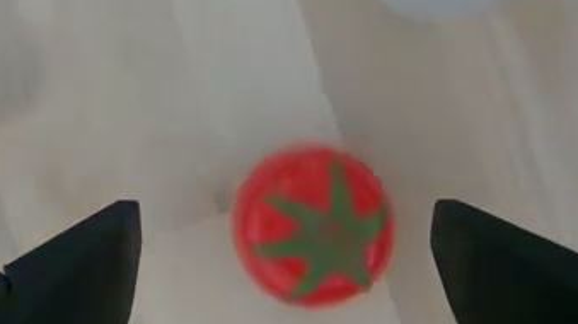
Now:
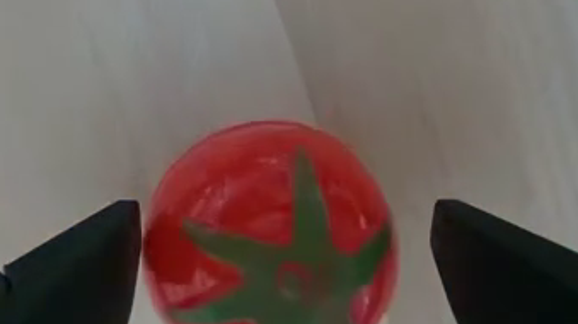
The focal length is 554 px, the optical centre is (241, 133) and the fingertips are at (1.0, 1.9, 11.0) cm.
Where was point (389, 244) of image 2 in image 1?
[388, 219]
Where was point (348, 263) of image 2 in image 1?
[362, 225]
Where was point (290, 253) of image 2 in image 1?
[325, 213]
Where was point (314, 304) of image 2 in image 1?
[341, 250]
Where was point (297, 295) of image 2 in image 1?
[331, 245]
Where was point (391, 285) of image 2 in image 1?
[389, 248]
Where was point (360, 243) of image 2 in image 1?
[370, 214]
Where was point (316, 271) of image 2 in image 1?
[342, 230]
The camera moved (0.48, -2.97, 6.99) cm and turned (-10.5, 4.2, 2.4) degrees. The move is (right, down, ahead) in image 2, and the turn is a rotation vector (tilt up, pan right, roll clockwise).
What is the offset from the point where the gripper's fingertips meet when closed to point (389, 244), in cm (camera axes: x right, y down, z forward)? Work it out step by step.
Same point in image 1: (388, 219)
Lens distortion: small
Without the rotation = (388, 219) rotated by (10.5, -4.2, -2.4) degrees = (345, 111)
Shift in y = 111 - 244 = -133 px
Pixels from centre = 111 - 133 = -22 px
Depth = (focal length * move down - pixels from centre * move ahead) / shift = (554 * (-2.97) - (-22) * 6.99) / (-133) = (-1645.38 - (-153.78)) / (-133) = -1491.6 / (-133) = 11.2 cm
Right of the camera = (x - centre x) * depth / focal length = (389 - 241) * 11.2 / 554 = 3.0 cm
Down from the camera = (y - centre y) * depth / focal length = (244 - 133) * 11.2 / 554 = 2.2 cm
Offset = (right, down, depth) - fingertips = (3.0, 2.2, 11.2) - (1.0, 1.9, 11.0) = (2.0, 0.3, 0.2) cm
Between the fingers? maybe
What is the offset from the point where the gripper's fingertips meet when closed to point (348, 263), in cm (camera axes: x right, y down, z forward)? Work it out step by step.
Same point in image 1: (362, 225)
Lens distortion: small
Without the rotation = (362, 225) rotated by (10.5, -4.2, -2.4) degrees = (320, 118)
Shift in y = 118 - 263 = -145 px
Pixels from centre = 118 - 133 = -15 px
Depth = (focal length * move down - pixels from centre * move ahead) / shift = (554 * (-2.97) - (-15) * 6.99) / (-145) = (-1645.38 - (-104.85)) / (-145) = -1540.53 / (-145) = 10.6 cm
Right of the camera = (x - centre x) * depth / focal length = (348 - 241) * 10.6 / 554 = 2.0 cm
Down from the camera = (y - centre y) * depth / focal length = (263 - 133) * 10.6 / 554 = 2.5 cm
Offset = (right, down, depth) - fingertips = (2.0, 2.5, 10.6) - (1.0, 1.9, 11.0) = (1.0, 0.6, -0.4) cm
Between the fingers? yes
